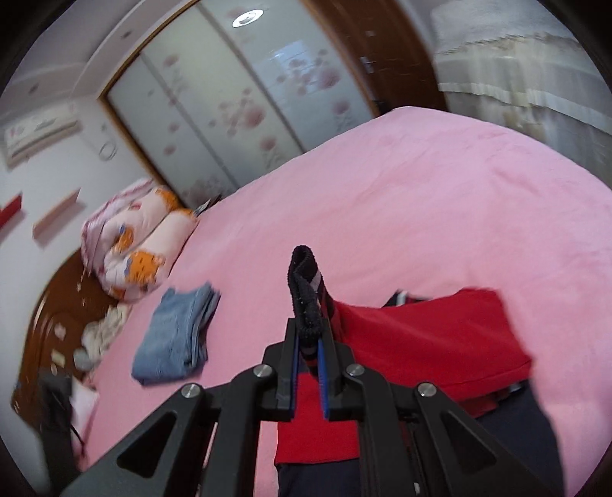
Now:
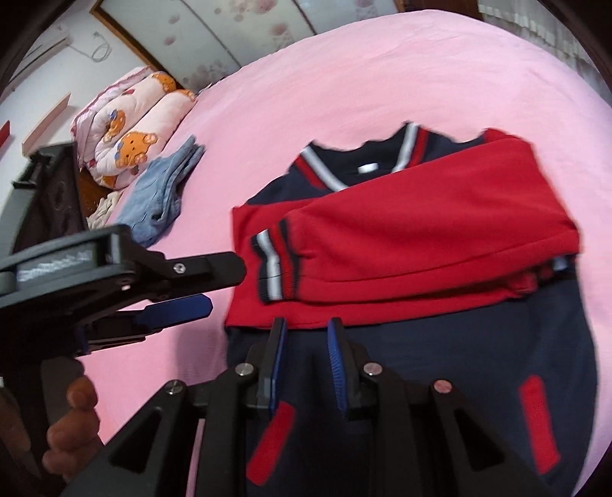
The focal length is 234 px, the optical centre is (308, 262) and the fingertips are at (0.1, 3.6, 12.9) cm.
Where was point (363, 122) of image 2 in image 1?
[361, 291]
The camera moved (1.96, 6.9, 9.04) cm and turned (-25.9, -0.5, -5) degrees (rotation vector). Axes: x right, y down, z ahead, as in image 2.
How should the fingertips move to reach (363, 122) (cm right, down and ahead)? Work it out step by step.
In image 1: (361, 291)
Lens distortion: too large to triangulate
Depth ≈ 25.7 cm
Right of the camera ≈ 7.2 cm
Down from the camera ≈ -18.1 cm
Offset = (right, down, depth) − fingertips = (7.2, -18.1, 25.7) − (0.1, 3.6, 12.9) = (7.1, -21.7, 12.8) cm
Between the fingers? no
